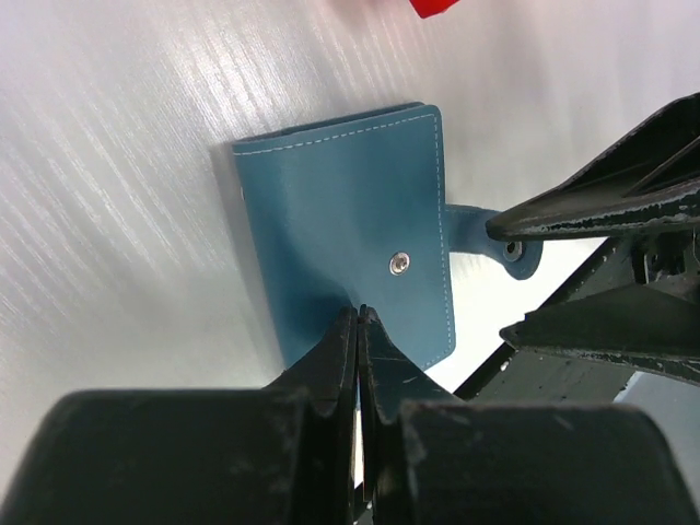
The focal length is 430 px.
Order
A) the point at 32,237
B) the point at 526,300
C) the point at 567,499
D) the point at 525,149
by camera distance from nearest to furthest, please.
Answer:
the point at 567,499 < the point at 32,237 < the point at 525,149 < the point at 526,300

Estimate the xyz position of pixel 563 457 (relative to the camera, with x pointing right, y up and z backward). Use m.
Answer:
(0.015, -0.014, -0.031)

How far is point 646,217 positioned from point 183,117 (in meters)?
0.127

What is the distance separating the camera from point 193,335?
138mm

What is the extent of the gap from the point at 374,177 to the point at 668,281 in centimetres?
11.1

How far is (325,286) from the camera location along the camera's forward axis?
5.72 inches

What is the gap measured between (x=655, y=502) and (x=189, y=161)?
0.420 ft

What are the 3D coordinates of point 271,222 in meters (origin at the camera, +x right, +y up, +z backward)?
(-0.026, 0.013, -0.133)

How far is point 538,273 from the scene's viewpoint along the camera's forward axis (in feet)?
0.771

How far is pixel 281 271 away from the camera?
13.9 cm

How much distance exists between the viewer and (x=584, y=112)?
0.224 metres

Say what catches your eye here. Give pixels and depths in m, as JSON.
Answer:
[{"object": "card holder", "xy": [339, 230], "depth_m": 0.142}]

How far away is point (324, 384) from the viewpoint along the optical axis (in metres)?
0.082

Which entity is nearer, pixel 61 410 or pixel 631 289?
pixel 61 410

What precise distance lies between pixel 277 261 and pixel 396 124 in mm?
62

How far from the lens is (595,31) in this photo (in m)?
0.213

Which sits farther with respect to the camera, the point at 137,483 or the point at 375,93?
the point at 375,93

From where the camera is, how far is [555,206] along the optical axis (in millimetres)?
121
